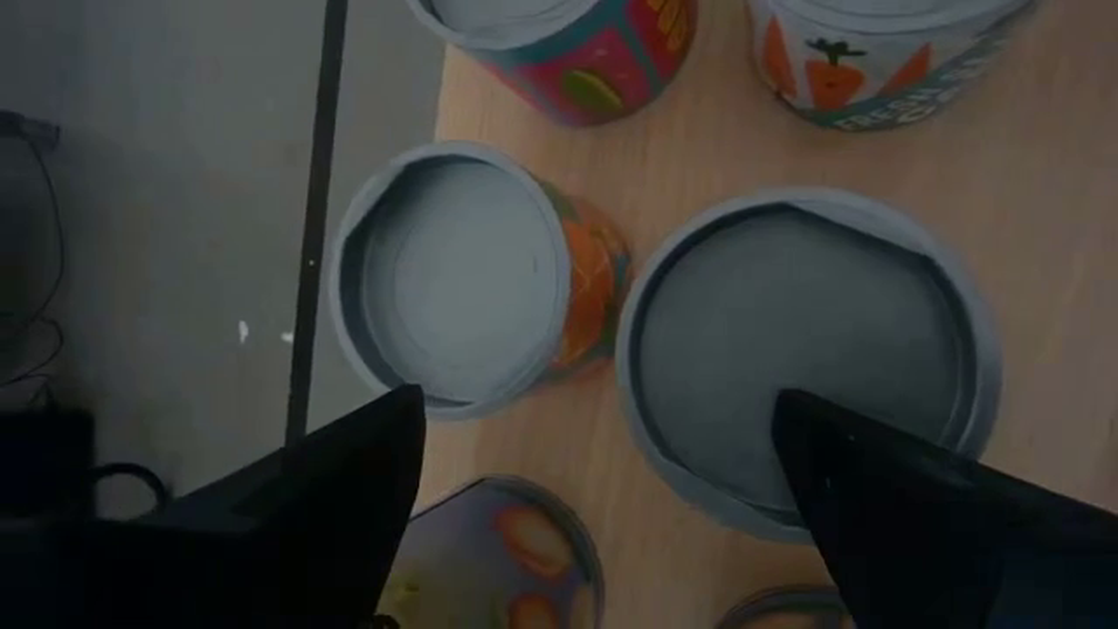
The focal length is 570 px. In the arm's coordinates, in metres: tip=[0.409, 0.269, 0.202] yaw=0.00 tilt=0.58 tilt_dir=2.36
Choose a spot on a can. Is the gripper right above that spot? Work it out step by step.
Can: at (587, 55)
Going straight down, the gripper lands at: (614, 419)
Error right in the image ≈ -0.009 m
Error up in the image ≈ 0.080 m
Image right, in the arm's axes = (cos(yaw), sin(yaw)) = (cos(0.00), sin(0.00)) = (1.000, 0.000)
Image up, in the arm's axes = (-sin(yaw), cos(yaw)) = (0.000, 1.000)
Move = error right × image right + error up × image up = -0.009 × (1.000, 0.000) + 0.080 × (0.000, 1.000) = (-0.009, 0.080) m
Goal = tip + move = (0.409, 0.269) + (-0.009, 0.080) = (0.400, 0.349) m
Length of the move = √((-0.009)² + 0.080²) = 0.081 m
Lined up (within 0.02 m)? 0.081 ≥ 0.02, so no
